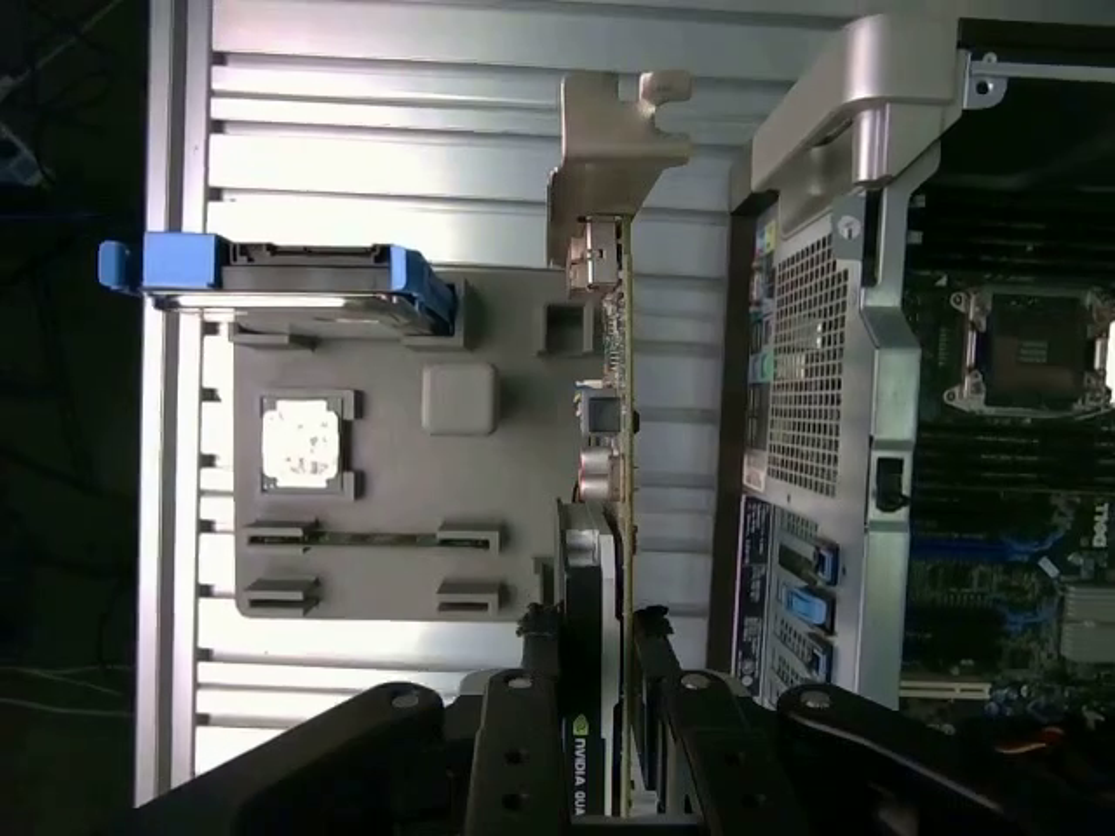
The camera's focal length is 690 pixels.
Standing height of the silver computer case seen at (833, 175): 6.6 in
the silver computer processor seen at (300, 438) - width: 1.8 in
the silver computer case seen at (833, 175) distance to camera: 11.2 in
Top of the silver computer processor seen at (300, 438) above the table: 0.9 in
